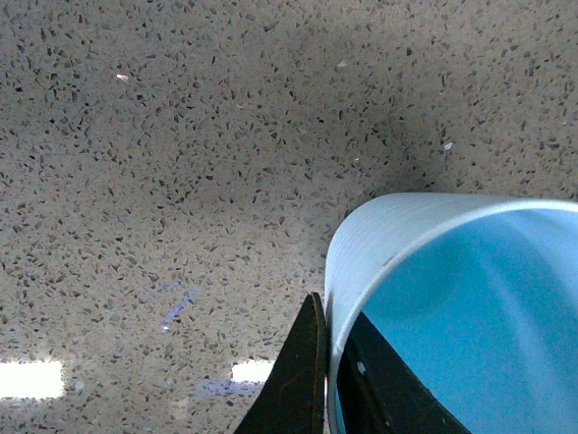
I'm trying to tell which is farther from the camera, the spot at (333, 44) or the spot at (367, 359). spot at (333, 44)
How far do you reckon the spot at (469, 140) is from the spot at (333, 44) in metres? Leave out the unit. 0.065
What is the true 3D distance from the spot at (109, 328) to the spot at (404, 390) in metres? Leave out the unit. 0.128
